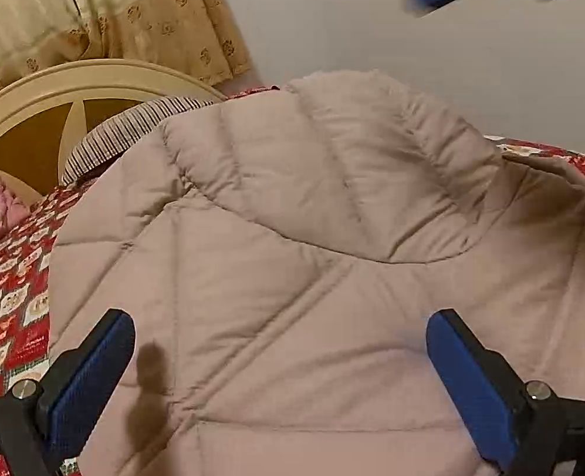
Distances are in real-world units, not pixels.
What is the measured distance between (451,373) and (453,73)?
1.46 meters

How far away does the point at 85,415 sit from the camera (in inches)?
2.80

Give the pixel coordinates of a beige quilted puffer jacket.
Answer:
(334, 285)

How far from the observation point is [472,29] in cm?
103.2

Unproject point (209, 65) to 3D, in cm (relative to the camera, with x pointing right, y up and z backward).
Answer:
(-39.6, 82.5, -157.9)

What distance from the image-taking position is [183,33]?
147.0cm

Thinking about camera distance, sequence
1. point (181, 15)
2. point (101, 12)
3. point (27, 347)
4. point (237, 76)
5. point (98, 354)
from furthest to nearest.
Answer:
point (237, 76) → point (181, 15) → point (101, 12) → point (27, 347) → point (98, 354)

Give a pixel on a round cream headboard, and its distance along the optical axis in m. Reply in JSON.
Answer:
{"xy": [40, 121], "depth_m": 1.259}

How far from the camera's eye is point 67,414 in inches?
2.47

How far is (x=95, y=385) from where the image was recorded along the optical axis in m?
0.08

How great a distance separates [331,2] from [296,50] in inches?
15.94

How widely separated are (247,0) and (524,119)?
4.742 feet

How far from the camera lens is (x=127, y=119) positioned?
1.23 meters

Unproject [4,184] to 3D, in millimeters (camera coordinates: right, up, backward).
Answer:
(-1295, 212, -1250)

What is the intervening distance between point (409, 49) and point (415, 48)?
2.9cm

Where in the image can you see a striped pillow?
(122, 138)

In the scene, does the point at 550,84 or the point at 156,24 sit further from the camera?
the point at 156,24

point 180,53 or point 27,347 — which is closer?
point 27,347

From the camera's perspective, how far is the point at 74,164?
1146 millimetres

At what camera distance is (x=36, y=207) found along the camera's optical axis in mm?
1187
